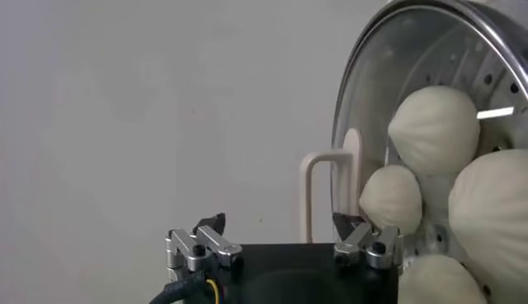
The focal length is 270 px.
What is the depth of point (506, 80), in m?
0.18
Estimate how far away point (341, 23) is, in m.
0.57
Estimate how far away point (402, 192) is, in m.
0.28
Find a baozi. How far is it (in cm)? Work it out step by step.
Pixel: (433, 125)
Endpoints: (433, 86), (433, 173)
Apparent size = 173 - 86 = 87 px
Physical size ≈ 7.3 cm
Distance = focal length × physical size / apparent size = 270 × 7.3 / 87 = 22.7 cm
